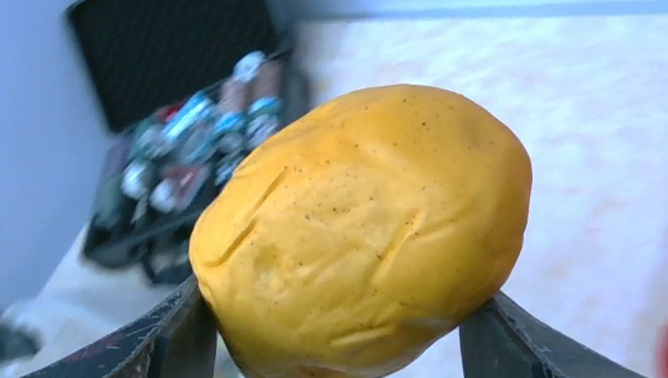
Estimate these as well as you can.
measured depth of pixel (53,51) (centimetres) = 84.9
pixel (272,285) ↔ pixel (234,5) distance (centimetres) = 70.6
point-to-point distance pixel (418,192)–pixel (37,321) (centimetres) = 84.7
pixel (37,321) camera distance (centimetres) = 79.8
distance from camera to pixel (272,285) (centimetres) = 10.9
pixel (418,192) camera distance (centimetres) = 10.2
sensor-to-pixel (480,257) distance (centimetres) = 10.2
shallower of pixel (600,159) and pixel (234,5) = pixel (600,159)
